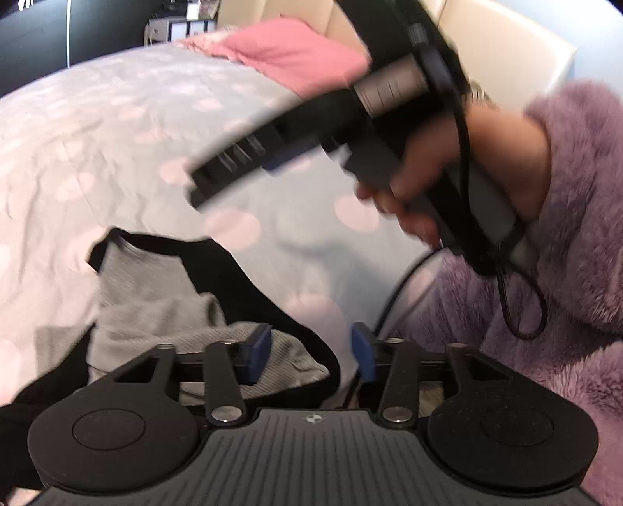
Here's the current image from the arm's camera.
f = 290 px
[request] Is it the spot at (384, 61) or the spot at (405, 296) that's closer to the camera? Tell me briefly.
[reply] The spot at (384, 61) is closer to the camera.
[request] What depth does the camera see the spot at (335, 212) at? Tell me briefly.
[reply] That's 40.3 centimeters.
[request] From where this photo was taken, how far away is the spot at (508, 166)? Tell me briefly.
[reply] Looks like 11.0 centimeters.
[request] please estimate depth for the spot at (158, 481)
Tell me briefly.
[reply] It's 3.6 centimeters away.
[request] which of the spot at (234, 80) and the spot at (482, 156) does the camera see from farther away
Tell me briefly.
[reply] The spot at (234, 80) is more distant.
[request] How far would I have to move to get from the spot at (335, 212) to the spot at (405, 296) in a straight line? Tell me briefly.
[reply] That's roughly 14.9 centimeters.
